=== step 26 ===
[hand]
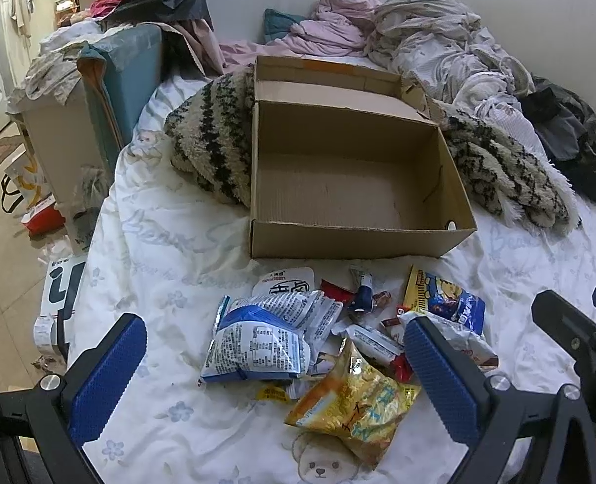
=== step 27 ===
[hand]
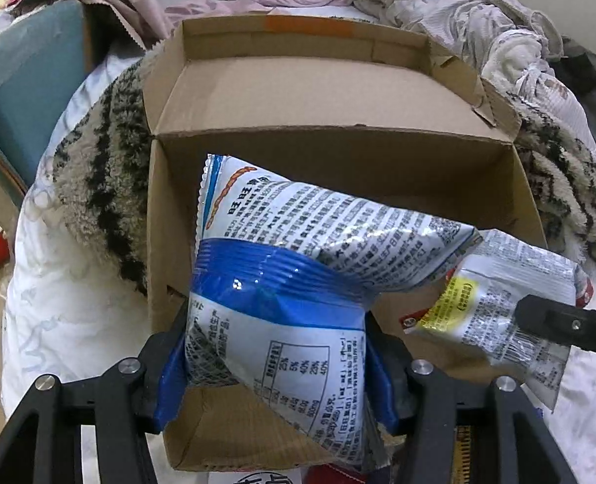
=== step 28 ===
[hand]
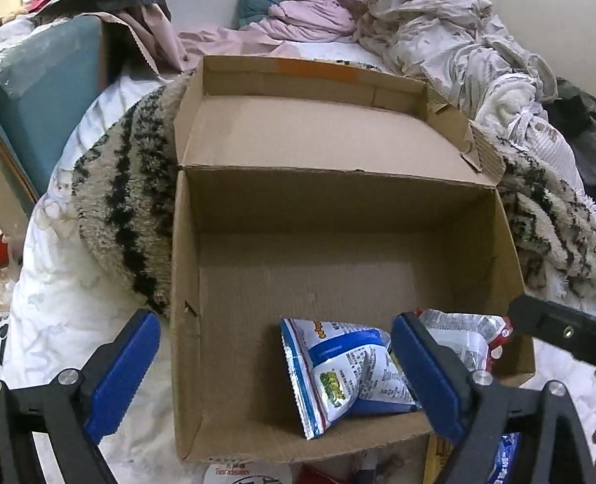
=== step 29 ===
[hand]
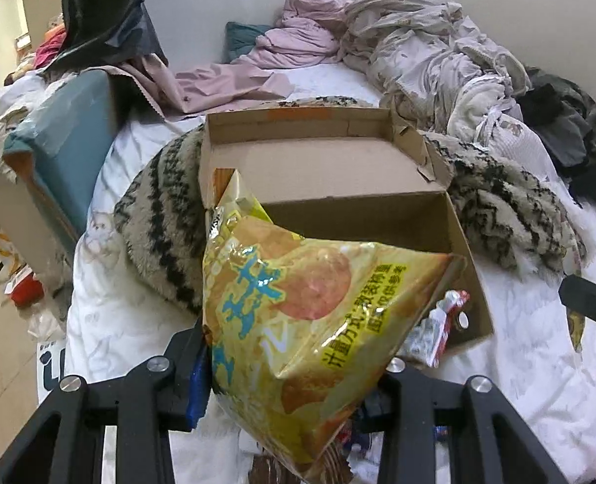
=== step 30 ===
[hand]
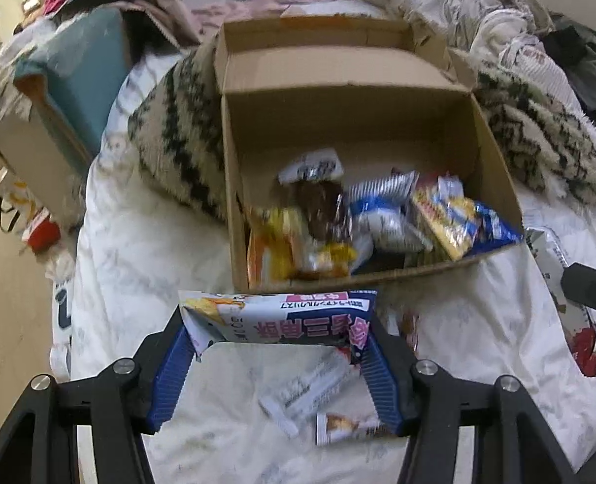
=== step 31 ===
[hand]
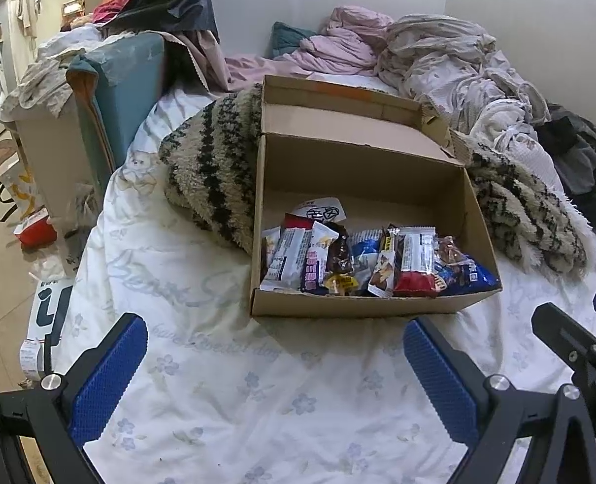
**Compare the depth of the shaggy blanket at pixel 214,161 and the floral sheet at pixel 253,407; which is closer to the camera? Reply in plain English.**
From the camera's viewpoint, the closer of the shaggy blanket at pixel 214,161 and the floral sheet at pixel 253,407 is the floral sheet.

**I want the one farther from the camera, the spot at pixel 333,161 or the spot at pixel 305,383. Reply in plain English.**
Of the spot at pixel 333,161 and the spot at pixel 305,383, the camera is farther from the spot at pixel 333,161.

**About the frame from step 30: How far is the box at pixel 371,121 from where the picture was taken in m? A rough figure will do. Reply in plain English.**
Relative to the camera, the box at pixel 371,121 sits at a depth of 0.33 m.

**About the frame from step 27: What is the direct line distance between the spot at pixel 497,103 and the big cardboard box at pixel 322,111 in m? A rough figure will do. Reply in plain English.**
Between the spot at pixel 497,103 and the big cardboard box at pixel 322,111, the distance is 0.18 m.

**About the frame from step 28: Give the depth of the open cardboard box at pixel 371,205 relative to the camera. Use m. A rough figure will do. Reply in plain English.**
Measured from the camera, the open cardboard box at pixel 371,205 is 0.26 m away.

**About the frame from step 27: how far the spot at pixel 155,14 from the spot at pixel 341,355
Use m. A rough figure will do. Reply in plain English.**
Taking depth into account, the spot at pixel 155,14 and the spot at pixel 341,355 are 0.83 m apart.

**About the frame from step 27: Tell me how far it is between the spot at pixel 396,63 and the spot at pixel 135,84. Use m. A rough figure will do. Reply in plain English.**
The vector from the spot at pixel 396,63 to the spot at pixel 135,84 has a length of 0.29 m.

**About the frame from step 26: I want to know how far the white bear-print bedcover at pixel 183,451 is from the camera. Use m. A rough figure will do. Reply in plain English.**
Along the camera's viewing axis, the white bear-print bedcover at pixel 183,451 is 0.21 m out.

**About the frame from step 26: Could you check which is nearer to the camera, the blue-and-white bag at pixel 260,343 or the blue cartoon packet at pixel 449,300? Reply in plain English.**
Of the blue-and-white bag at pixel 260,343 and the blue cartoon packet at pixel 449,300, the camera is closer to the blue-and-white bag.

